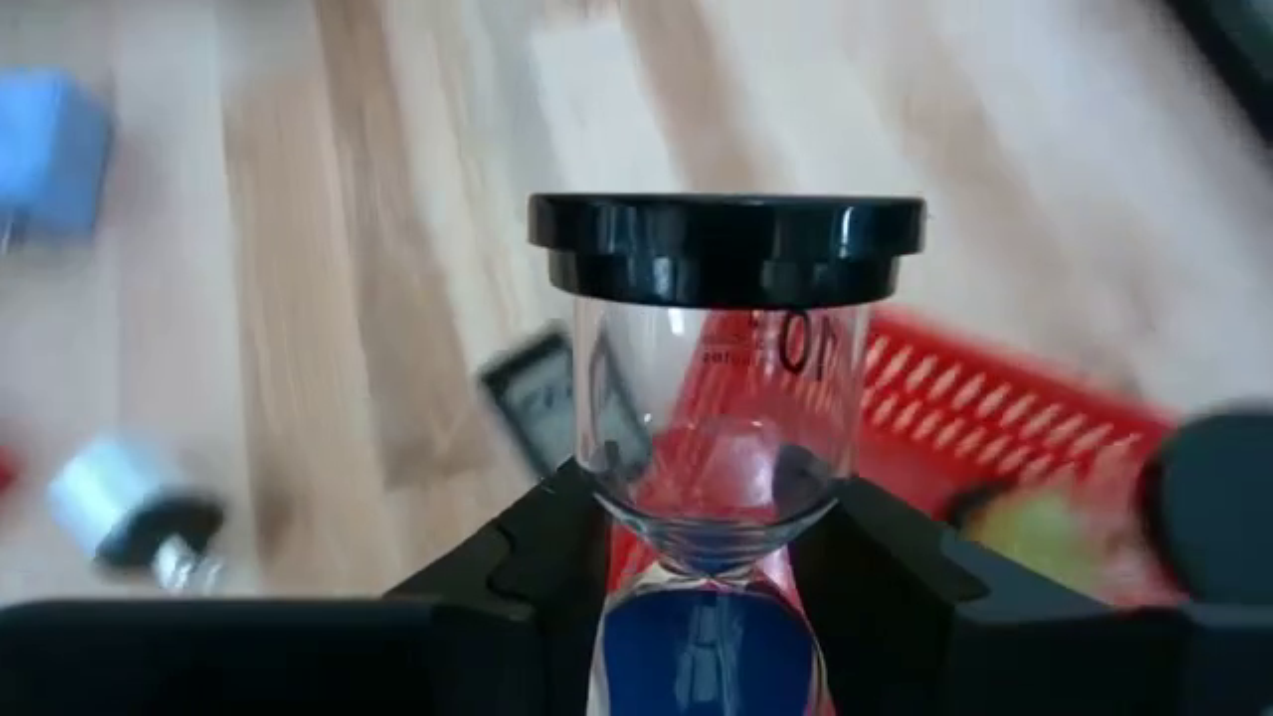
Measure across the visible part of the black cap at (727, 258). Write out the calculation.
Physical span ≈ 1.1 cm
Edge pixels: (727, 195), (727, 307)
Apparent span = 307 - 195 = 112 px
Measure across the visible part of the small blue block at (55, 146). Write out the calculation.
Physical span ≈ 6.3 cm
Edge pixels: (55, 72), (55, 233)
Apparent span = 233 - 72 = 161 px
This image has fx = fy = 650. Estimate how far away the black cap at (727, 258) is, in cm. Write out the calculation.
Distance from the camera = focal length × physical span / apparent span = 650 × 1.1 / 112 = 6.4 cm
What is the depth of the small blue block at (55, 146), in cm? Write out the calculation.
Distance from the camera = focal length × physical span / apparent span = 650 × 6.3 / 161 = 25.4 cm
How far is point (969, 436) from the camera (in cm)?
20.0
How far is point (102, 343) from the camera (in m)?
0.238
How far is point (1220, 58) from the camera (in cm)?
26.5
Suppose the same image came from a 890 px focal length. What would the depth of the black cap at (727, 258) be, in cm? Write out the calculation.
Distance from the camera = focal length × physical span / apparent span = 890 × 1.1 / 112 = 8.7 cm
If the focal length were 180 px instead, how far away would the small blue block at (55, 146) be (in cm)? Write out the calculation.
Distance from the camera = focal length × physical span / apparent span = 180 × 6.3 / 161 = 7.0 cm
